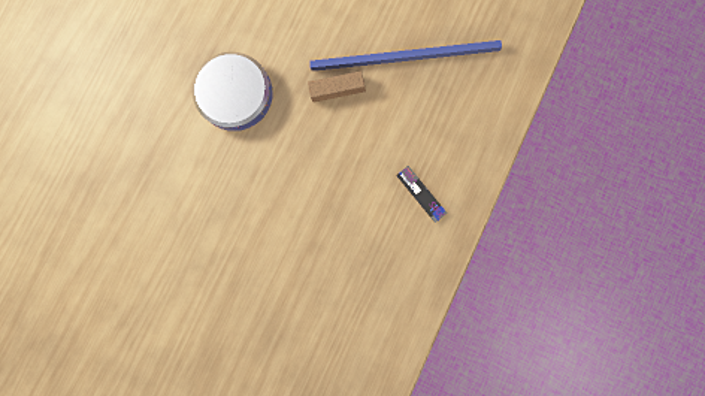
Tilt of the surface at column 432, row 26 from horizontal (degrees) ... 0
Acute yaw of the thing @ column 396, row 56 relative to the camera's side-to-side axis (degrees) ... 6
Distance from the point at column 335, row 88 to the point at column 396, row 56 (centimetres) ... 8.0
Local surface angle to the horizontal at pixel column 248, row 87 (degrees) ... 0
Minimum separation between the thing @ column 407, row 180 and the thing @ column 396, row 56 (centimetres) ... 12.1
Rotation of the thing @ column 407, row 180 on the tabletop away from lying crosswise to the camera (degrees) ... 51
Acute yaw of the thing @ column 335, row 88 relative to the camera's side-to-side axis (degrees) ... 12
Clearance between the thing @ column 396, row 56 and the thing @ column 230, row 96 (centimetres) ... 4.8
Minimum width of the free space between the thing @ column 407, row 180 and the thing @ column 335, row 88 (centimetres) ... 9.8
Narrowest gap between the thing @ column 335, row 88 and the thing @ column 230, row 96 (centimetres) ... 4.2
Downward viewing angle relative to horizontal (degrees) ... 85
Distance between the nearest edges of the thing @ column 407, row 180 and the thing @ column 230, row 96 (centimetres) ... 16.2
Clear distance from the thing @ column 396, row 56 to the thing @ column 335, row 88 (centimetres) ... 1.2
